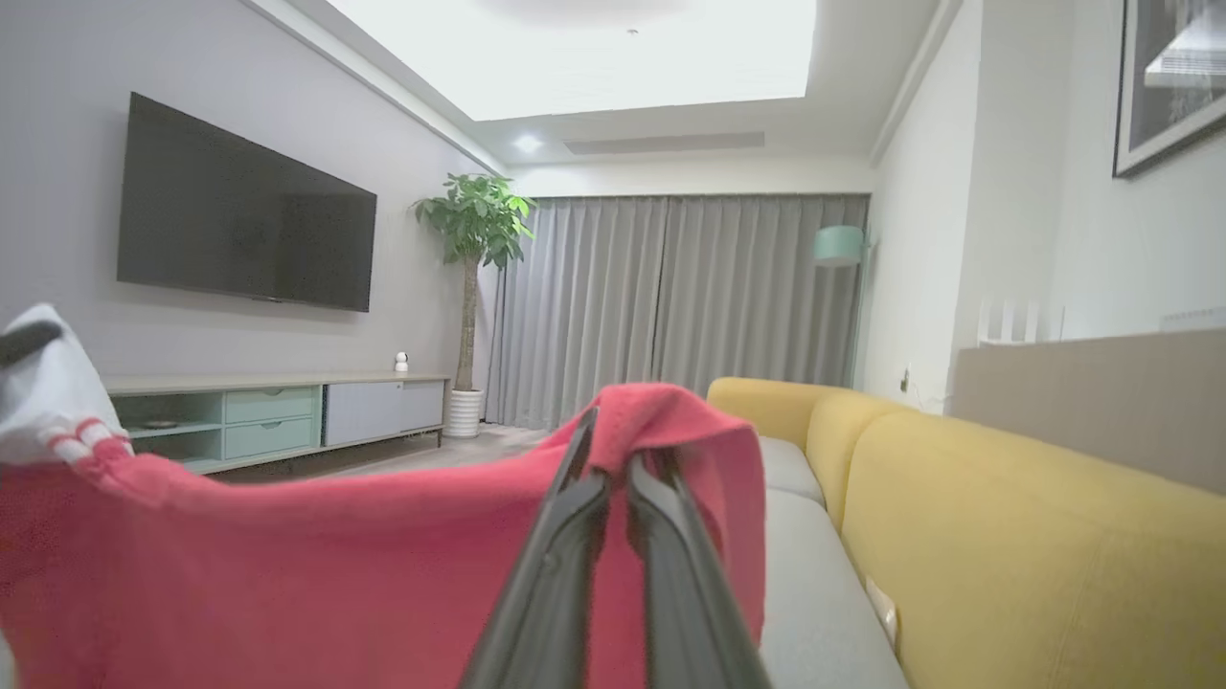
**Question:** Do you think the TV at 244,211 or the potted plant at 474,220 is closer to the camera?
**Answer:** The TV.

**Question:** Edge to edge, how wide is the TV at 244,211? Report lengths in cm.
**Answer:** Approx. 70cm.

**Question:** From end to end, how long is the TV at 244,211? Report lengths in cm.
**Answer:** Approx. 119cm.

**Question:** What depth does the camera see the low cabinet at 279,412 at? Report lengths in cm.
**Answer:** Approx. 211cm.

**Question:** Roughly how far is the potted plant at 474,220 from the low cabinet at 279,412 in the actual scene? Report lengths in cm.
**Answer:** Approx. 184cm.

